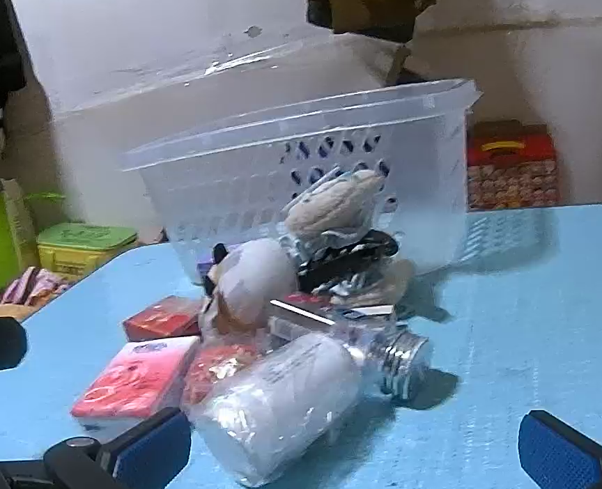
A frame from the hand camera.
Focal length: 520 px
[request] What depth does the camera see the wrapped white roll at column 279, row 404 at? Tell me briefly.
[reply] Roughly 19.0 cm.
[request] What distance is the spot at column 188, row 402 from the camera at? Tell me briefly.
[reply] About 24.1 cm from the camera.
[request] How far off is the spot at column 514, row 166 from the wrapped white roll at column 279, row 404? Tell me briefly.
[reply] Around 108.8 cm.
